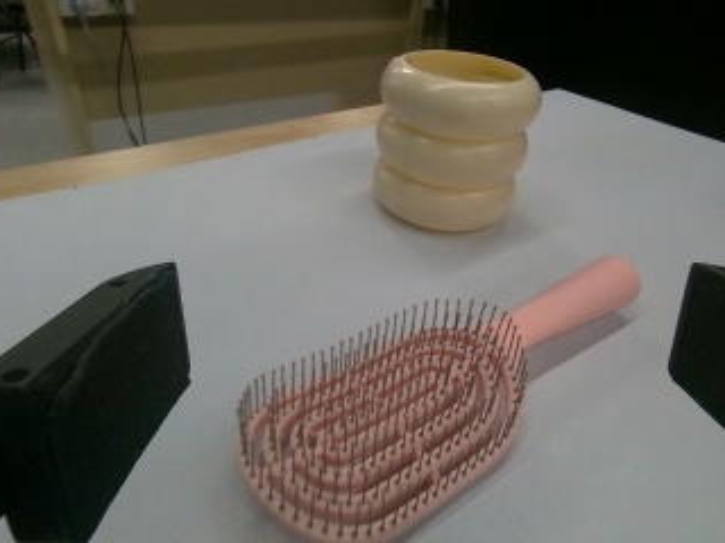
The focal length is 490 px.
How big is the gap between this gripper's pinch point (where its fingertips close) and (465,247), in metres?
0.222

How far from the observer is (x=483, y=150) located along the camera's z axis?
0.982 ft

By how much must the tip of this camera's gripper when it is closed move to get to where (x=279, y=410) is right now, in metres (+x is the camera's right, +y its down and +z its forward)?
(-0.045, 0.053, 0.083)

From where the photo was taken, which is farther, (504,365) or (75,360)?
(504,365)

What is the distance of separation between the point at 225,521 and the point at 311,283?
139 mm

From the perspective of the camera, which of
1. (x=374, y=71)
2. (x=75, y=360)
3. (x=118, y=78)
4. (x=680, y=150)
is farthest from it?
(x=374, y=71)

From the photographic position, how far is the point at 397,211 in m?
0.336

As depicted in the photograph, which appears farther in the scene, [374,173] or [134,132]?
[134,132]

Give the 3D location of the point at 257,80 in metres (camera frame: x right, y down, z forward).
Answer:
(-0.341, -0.621, 1.604)

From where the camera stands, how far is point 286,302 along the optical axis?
0.881 ft

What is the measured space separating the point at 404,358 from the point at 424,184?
140 millimetres

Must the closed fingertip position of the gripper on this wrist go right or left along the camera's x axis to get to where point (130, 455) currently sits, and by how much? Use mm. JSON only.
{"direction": "left", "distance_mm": 47}

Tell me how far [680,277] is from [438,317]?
6.86 inches

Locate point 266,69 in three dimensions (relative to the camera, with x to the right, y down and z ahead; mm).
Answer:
(-311, -657, 1599)

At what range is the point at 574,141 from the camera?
50.2 centimetres

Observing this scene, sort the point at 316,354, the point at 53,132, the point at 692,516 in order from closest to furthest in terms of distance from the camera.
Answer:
the point at 692,516 < the point at 316,354 < the point at 53,132

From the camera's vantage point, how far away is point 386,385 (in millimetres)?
208

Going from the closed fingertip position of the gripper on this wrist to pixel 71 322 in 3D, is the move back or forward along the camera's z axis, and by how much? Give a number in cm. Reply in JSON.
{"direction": "back", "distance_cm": 4.2}

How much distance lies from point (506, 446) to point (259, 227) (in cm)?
21.0

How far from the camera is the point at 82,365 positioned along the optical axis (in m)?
0.064

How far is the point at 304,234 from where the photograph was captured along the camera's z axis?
0.326 meters

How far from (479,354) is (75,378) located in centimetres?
18.0

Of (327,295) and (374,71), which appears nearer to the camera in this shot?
(327,295)

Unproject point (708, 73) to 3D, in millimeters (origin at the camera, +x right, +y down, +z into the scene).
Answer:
(717, -411, 992)

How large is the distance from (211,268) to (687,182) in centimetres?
41.6

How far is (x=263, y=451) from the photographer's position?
0.179 metres

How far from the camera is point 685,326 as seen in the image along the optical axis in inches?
3.47
